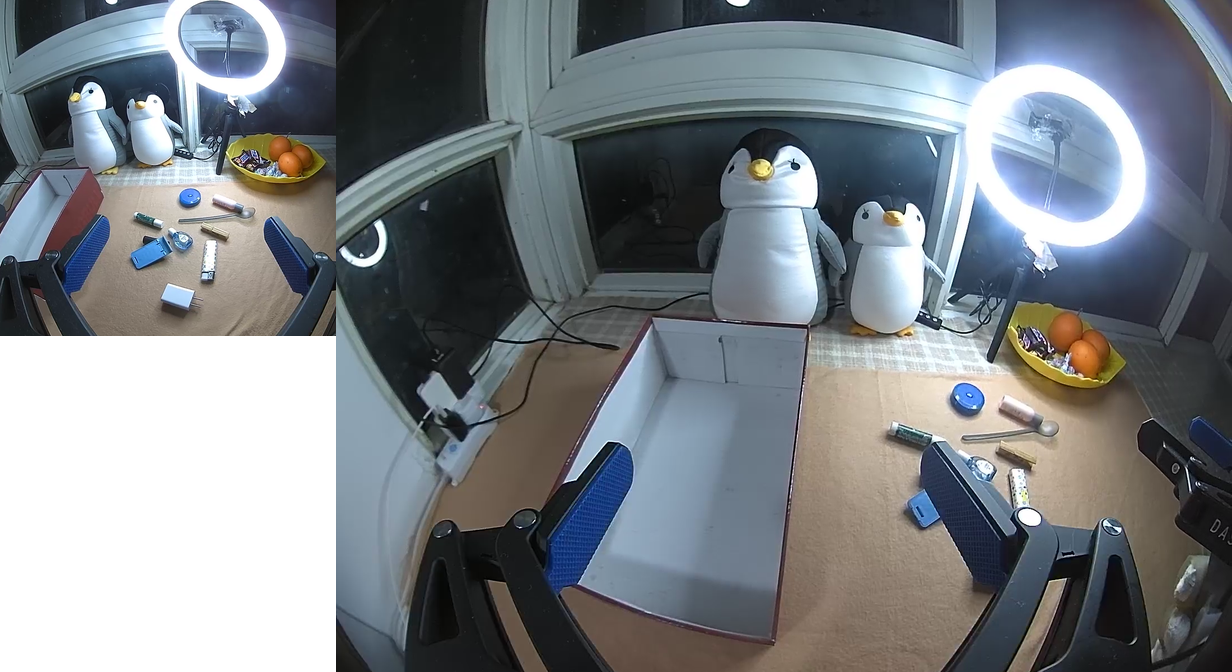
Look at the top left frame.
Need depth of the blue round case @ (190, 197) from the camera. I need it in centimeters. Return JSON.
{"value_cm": 41.5}
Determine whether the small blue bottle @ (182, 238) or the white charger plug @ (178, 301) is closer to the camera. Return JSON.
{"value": "white charger plug"}
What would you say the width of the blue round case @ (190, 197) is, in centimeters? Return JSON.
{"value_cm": 5.0}
